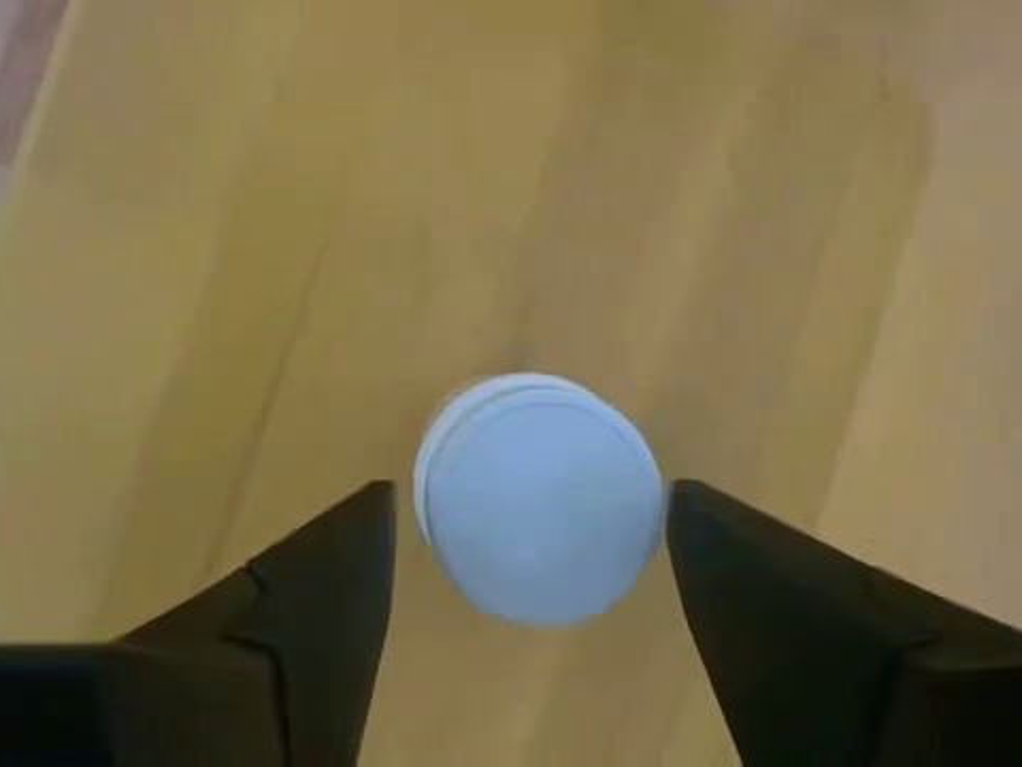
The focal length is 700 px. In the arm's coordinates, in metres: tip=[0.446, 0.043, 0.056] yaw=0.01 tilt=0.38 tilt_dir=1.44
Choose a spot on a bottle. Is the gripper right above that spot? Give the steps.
Bottle: pixel (541, 497)
Going straight down, the gripper lands at: (537, 507)
Error right in the picture ≈ -0.001 m
Error up in the picture ≈ 0.003 m
Picture right, in the arm's axes = (cos(yaw), sin(yaw)) = (cos(0.01), sin(0.01)) = (1.000, 0.010)
Picture up, in the arm's axes = (-sin(yaw), cos(yaw)) = (-0.010, 1.000)
Move = error right * picture right + error up * picture up = -0.001 * (1.000, 0.010) + 0.003 * (-0.010, 1.000) = (-0.001, 0.003) m
New position = tip + move = (0.446, 0.043) + (-0.001, 0.003) = (0.445, 0.046) m
Distance to move = sqrt((-0.001)^2 + 0.003^2) = 0.003 m
Lined up (within 0.02 m)? 0.003 < 0.02, so yes
